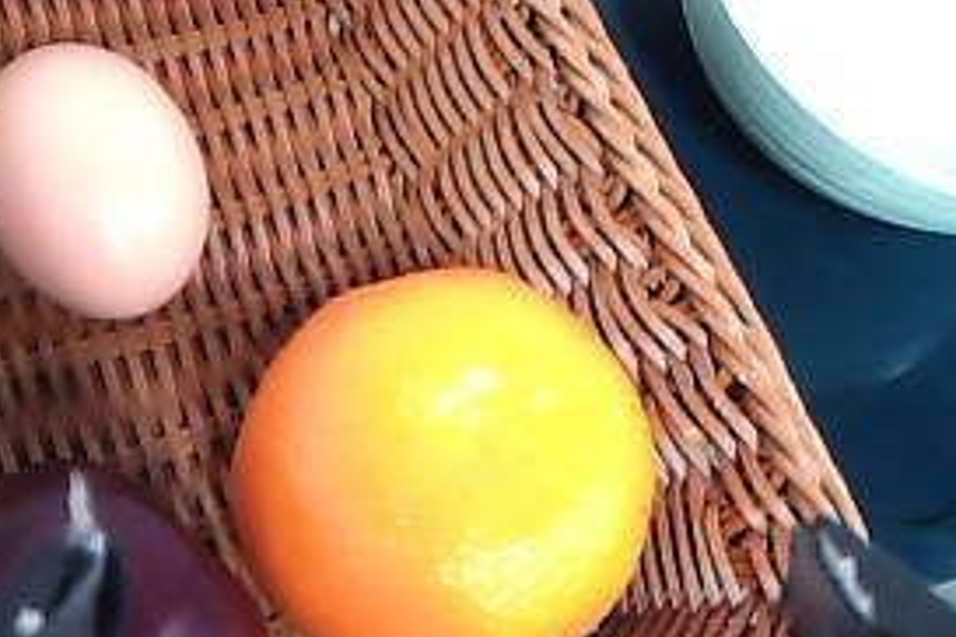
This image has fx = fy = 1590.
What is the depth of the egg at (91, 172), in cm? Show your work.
Actual span ≈ 5.4 cm
Edge pixels: (91, 47), (91, 313)
Span in pixels = 313 − 47 = 266 px
Depth = focal length × actual span / span in pixels = 1590 × 5.4 / 266 = 32.3 cm
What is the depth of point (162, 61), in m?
0.364
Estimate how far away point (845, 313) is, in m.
0.389
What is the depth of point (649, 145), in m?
0.321
